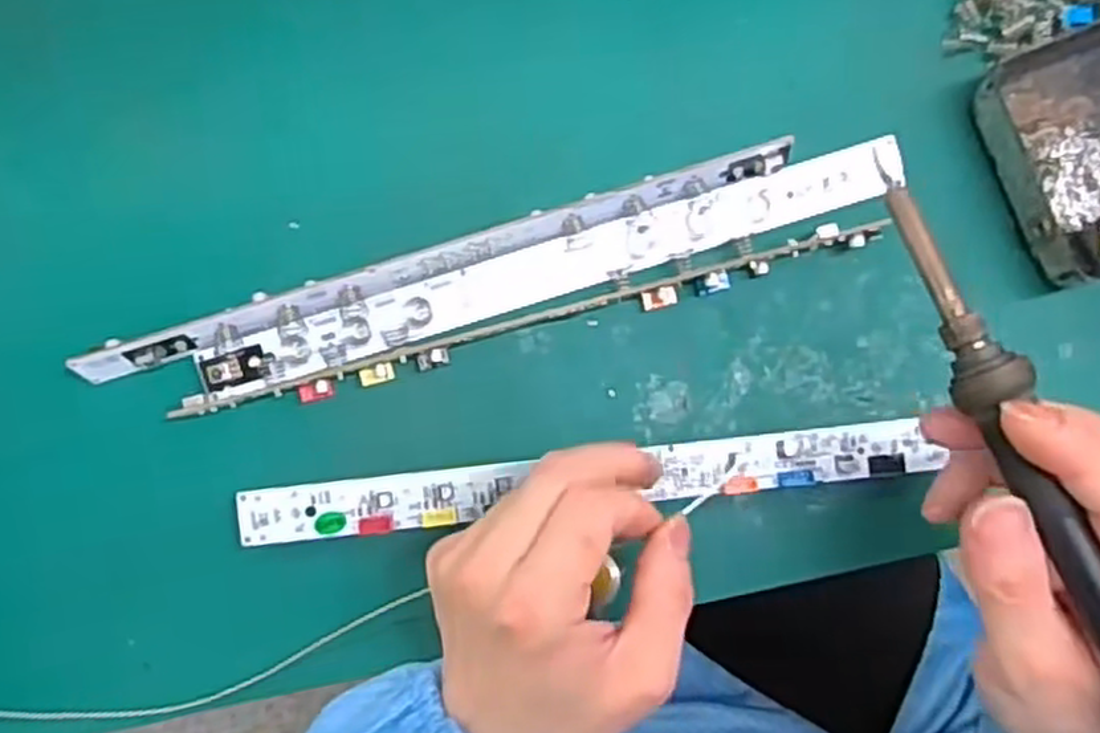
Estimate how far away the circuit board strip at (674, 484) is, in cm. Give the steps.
Endpoints: (236, 521), (938, 447)
True span: about 27.8 cm
Span in the image = sqrt((938 - 236)^2 + (521 - 447)^2) = 706 px
Focal length: about 940 px
Depth = focal length * true span / span in the image = 940 * 27.8 / 706 = 37.0 cm
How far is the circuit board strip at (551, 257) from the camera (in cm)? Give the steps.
Endpoints: (200, 382), (902, 164)
True span: about 29.5 cm
Span in the image = sqrt((902 - 200)^2 + (382 - 164)^2) = 735 px
Depth = focal length * true span / span in the image = 940 * 29.5 / 735 = 37.7 cm
